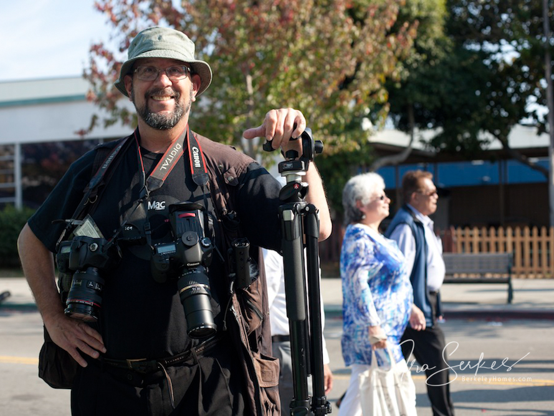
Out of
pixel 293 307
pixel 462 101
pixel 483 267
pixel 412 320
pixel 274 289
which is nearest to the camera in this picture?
pixel 293 307

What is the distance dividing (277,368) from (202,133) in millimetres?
11385

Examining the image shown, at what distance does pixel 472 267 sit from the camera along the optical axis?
1342 centimetres

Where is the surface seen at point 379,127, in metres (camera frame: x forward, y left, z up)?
(15.24, -2.21, 1.74)

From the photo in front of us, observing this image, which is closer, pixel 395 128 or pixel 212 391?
pixel 212 391

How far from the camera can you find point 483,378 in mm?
6917

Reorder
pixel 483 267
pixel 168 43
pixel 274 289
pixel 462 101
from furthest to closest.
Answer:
pixel 462 101, pixel 483 267, pixel 274 289, pixel 168 43

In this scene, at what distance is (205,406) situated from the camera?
245 centimetres

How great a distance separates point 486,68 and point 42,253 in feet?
68.3

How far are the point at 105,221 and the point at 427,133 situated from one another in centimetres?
2280

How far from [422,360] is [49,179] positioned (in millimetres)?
18649

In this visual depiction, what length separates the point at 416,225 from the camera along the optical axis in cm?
532

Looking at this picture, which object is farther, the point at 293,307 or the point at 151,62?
the point at 151,62

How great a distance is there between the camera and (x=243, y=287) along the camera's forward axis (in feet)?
8.14

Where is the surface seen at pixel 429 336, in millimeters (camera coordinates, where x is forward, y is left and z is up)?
(5177, -1116, -942)

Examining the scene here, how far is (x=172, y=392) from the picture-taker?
2.43m

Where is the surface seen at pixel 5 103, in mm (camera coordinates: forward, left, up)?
(21829, 8465, 3262)

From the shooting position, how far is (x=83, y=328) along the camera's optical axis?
2.53 meters

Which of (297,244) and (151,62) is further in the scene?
(151,62)

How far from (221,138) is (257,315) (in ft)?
36.2

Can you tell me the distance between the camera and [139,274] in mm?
2473

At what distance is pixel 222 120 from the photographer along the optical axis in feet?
44.2

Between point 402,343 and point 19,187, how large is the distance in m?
19.2
